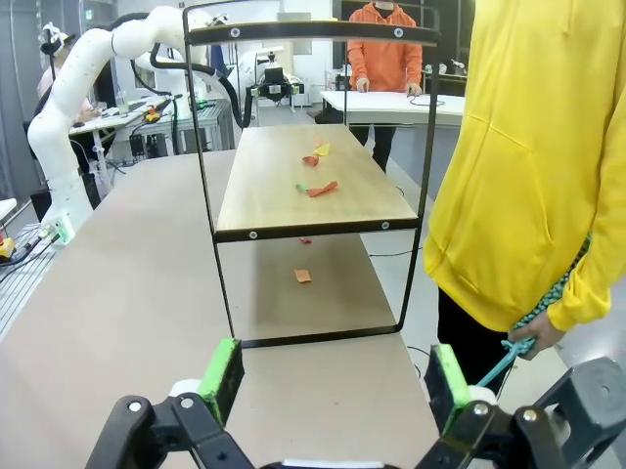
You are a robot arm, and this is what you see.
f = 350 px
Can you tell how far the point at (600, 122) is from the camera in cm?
34.1 centimeters.
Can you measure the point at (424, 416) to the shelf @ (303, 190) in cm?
28.0 centimeters.
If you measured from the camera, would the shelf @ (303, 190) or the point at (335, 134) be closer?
The shelf @ (303, 190).
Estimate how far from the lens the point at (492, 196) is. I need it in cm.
51.8 centimeters.
